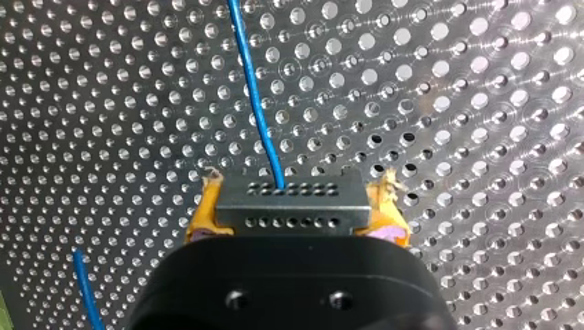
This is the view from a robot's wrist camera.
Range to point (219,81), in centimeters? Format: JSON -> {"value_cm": 28.0}
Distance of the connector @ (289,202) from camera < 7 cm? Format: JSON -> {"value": false}
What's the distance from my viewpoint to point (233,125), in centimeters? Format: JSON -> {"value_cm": 29.0}
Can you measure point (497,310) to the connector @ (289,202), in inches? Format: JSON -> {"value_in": 8.7}
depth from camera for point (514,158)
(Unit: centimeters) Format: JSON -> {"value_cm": 23.6}
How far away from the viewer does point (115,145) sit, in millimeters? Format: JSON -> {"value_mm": 331}
